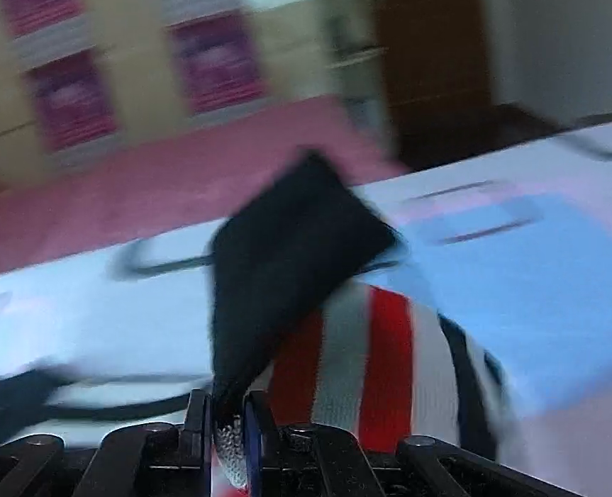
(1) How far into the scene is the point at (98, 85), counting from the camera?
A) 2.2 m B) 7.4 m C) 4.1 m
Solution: A
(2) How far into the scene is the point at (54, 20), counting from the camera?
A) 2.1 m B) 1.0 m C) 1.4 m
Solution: A
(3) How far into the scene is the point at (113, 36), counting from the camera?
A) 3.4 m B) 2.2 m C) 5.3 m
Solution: B
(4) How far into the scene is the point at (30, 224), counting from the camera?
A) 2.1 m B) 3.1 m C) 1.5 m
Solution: C
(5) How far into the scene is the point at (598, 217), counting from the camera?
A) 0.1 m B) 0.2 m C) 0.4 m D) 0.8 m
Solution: C
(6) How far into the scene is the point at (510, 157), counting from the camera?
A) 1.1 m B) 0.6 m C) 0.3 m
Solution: B
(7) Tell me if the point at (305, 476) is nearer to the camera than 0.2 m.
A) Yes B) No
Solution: A
